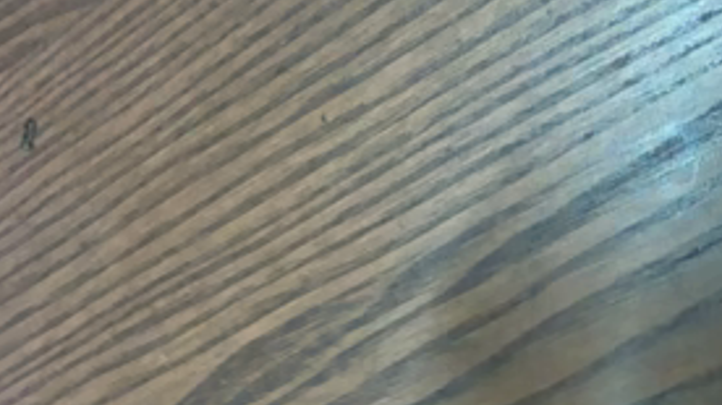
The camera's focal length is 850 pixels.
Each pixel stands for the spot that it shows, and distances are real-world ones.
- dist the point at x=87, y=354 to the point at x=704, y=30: 15.3 cm
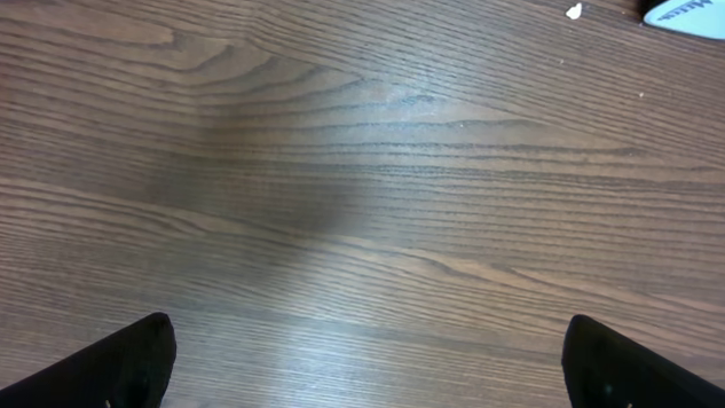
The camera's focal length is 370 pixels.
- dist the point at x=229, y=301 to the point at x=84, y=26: 21.6 cm
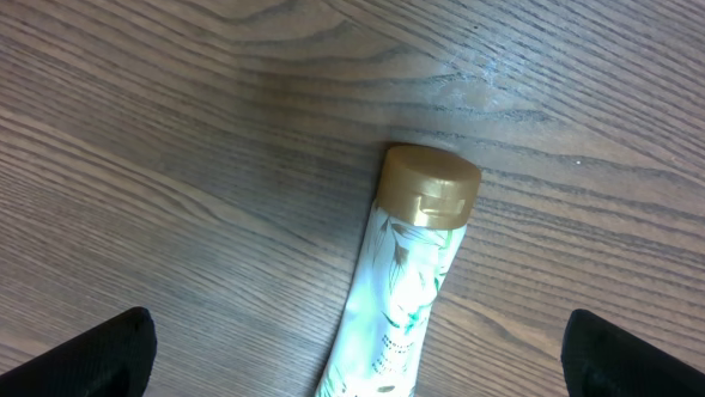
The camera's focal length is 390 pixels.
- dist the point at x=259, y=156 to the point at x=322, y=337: 12.9 cm
